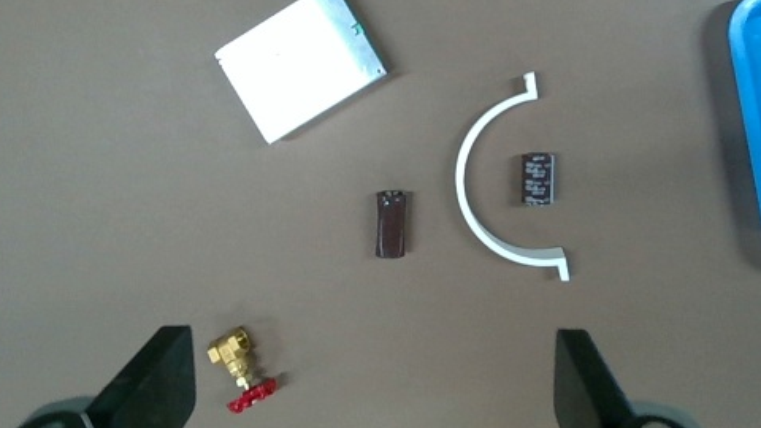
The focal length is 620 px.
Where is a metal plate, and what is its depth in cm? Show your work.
Pixel: (300, 61)
Endpoints: (241, 99), (362, 25)
Apparent span = √((362 − 241)² + (99 − 25)²) = 142 px
Physical span ≈ 13.1 cm
Distance from the camera = focal length × physical span / apparent span = 620 × 13.1 / 142 = 57.2 cm
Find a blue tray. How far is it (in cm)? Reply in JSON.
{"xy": [755, 137], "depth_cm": 55.3}
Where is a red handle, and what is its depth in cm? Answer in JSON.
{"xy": [254, 395], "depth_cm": 60.7}
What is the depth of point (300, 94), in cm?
56.8
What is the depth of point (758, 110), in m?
0.552
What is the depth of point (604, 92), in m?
0.589
